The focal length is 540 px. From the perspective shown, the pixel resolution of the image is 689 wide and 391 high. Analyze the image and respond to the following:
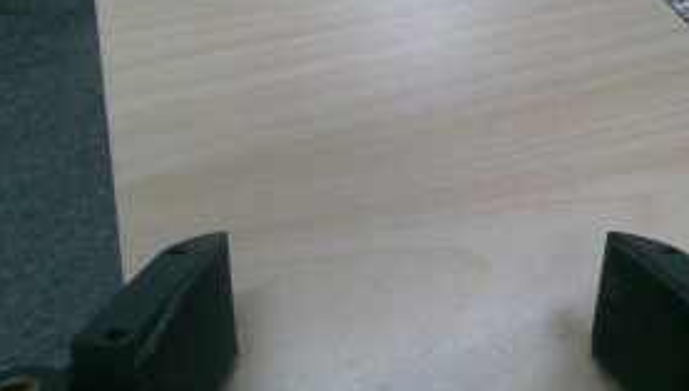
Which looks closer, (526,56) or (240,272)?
(240,272)

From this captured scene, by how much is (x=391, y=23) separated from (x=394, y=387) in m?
0.101

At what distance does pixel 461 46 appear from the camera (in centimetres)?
14.9

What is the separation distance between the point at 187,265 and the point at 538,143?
8.9 centimetres

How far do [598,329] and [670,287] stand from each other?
0.032 metres

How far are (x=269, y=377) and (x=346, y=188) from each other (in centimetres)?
4.5

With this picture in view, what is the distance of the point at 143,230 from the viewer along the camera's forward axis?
0.119 m

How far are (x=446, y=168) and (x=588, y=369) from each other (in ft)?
0.174

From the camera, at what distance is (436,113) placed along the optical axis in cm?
13.6

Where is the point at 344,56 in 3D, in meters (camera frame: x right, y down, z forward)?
(0.000, -0.037, 0.148)

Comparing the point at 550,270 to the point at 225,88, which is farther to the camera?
the point at 225,88

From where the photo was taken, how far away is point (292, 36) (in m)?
0.152

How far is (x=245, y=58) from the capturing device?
14.8cm

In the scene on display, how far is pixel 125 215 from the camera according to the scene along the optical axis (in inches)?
4.79

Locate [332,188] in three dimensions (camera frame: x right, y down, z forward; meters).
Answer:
(-0.003, -0.002, 0.124)

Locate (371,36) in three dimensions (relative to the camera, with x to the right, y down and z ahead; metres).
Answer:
(0.008, -0.044, 0.152)

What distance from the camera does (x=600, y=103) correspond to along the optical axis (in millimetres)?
136

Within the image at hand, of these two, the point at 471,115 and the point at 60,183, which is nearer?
the point at 471,115

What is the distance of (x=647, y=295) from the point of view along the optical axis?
76mm

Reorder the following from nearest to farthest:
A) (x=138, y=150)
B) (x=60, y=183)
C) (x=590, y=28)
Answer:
(x=138, y=150) < (x=590, y=28) < (x=60, y=183)

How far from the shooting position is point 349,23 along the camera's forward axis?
0.155 meters

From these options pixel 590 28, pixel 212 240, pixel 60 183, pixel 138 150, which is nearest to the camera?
pixel 212 240

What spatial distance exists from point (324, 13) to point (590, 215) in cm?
9.1
